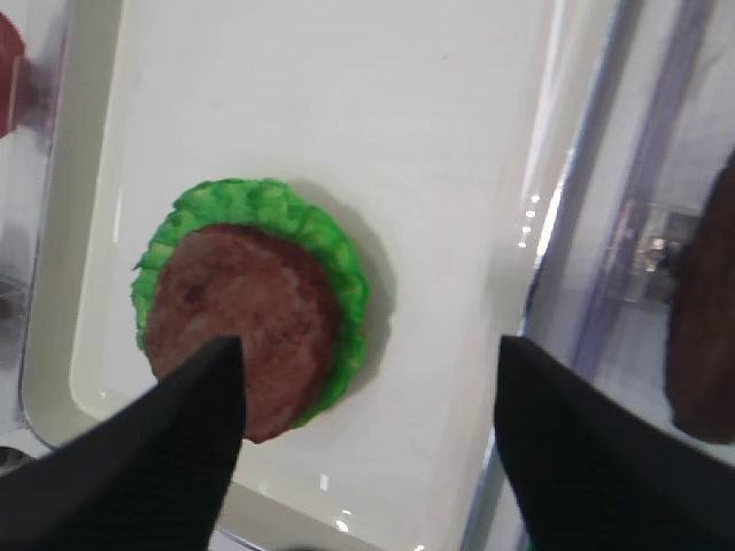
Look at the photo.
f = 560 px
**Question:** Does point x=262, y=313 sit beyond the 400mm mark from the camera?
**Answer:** no

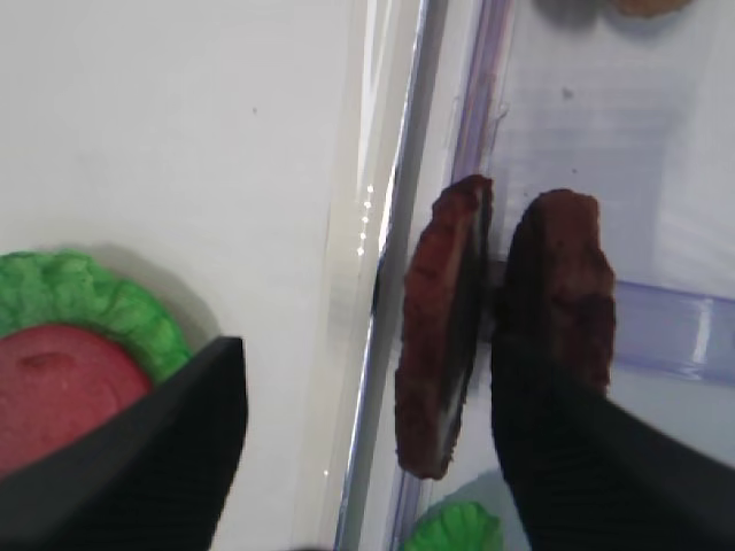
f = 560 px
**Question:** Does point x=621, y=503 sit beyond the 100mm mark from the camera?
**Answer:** no

